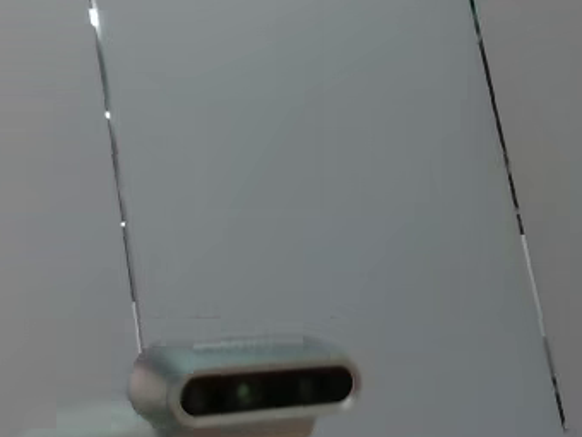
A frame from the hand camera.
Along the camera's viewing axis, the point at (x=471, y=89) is 109.1 cm out.
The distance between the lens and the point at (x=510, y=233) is 106.8 cm.
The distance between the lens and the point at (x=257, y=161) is 101.2 cm.
